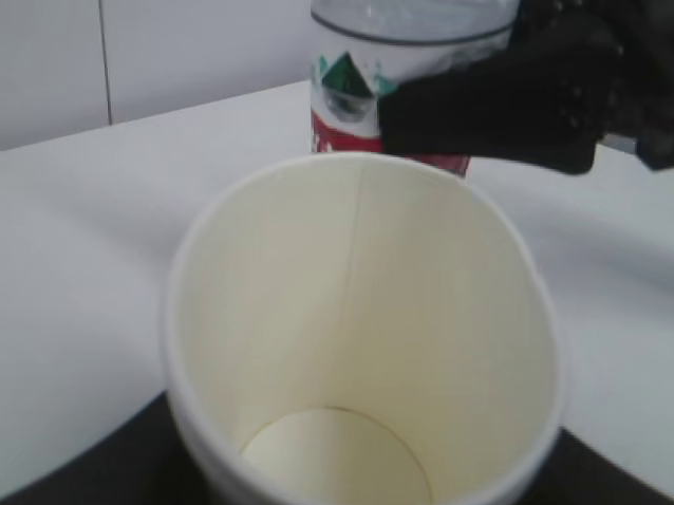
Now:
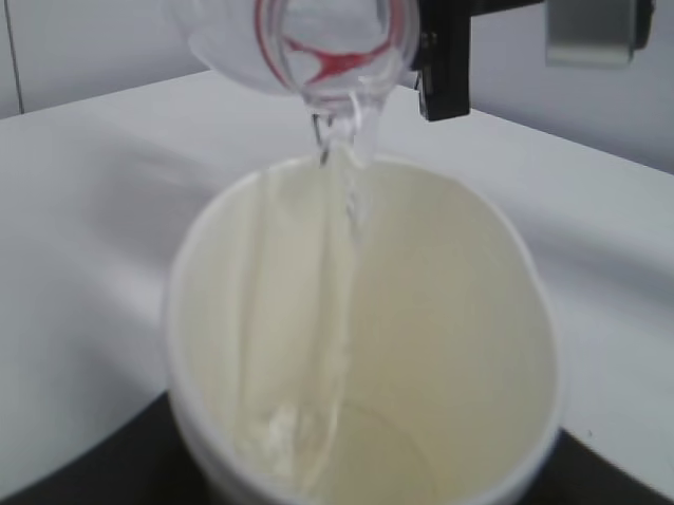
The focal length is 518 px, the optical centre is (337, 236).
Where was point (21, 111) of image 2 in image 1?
[109, 122]
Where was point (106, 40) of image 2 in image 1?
[187, 56]
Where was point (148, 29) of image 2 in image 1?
[225, 46]
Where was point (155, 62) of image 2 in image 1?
[230, 78]
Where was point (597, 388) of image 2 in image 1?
out of view
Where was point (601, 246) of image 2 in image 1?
out of view
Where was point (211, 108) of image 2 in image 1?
[282, 121]
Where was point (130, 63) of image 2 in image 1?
[207, 79]
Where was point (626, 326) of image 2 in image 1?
out of view
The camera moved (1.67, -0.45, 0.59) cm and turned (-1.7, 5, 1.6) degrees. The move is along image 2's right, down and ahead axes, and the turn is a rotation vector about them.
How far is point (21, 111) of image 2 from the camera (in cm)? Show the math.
Match in image 1: (109, 122)
Lens distortion: small
Corrected for the turn = (109, 122) rotated by (1.7, -5, -1.6) degrees = (47, 108)
Shift in x = 47 - 21 = 26 px
Pixels from centre = 47 - 337 = -290 px
Depth = (focal length × move right - pixels from centre × move ahead) / shift = (518 × 1.67 - (-290) × 0.59) / 26 = (865.06 - (-171.1)) / 26 = 1036.16 / 26 = 39.9 cm
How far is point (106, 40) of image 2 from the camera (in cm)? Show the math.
Match in image 1: (187, 56)
Lens distortion: small
Corrected for the turn = (187, 56) rotated by (1.7, -5, -1.6) degrees = (129, 38)
Shift in x = 129 - 106 = 23 px
Pixels from centre = 129 - 337 = -208 px
Depth = (focal length × move right - pixels from centre × move ahead) / shift = (518 × 1.67 - (-208) × 0.59) / 23 = (865.06 - (-122.72)) / 23 = 987.78 / 23 = 42.9 cm
